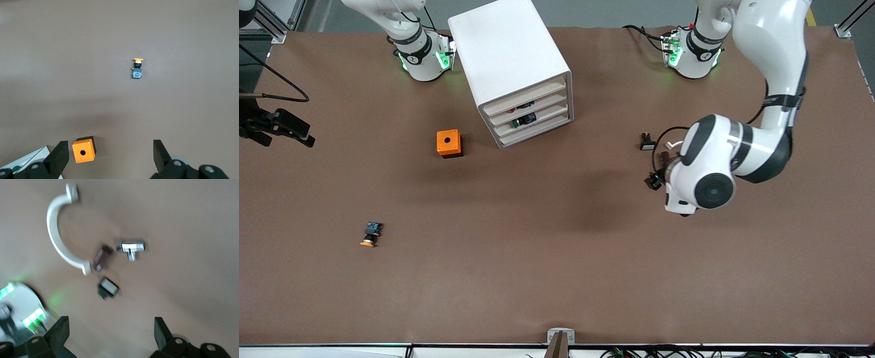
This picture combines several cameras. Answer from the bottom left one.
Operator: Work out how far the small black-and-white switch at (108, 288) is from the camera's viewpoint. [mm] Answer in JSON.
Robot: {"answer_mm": 361}
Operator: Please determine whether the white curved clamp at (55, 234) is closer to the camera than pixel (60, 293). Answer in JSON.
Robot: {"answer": true}
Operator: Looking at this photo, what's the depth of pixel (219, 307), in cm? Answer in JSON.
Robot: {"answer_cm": 30.0}
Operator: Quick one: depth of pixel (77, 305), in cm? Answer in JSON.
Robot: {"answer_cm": 49.6}
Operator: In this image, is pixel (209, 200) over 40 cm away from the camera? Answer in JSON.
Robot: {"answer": false}
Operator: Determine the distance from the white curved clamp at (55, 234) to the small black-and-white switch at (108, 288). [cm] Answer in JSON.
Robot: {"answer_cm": 18.7}
